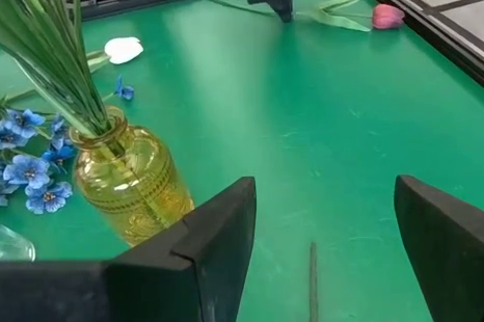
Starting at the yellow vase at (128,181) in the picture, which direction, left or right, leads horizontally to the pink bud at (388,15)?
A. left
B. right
B. right
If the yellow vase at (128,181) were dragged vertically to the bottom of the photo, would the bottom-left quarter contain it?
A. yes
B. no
A. yes
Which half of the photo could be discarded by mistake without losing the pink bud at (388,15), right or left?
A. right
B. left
B. left
